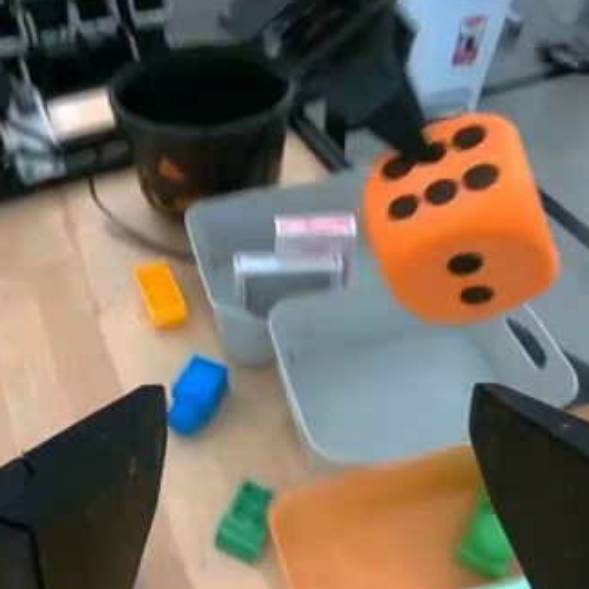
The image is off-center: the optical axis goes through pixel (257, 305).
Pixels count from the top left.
**Where is the die located with respect to the camera? Answer as x, y, z in cm, with axes x right, y down, z forward.**
(9.2, -4.4, 28.0)

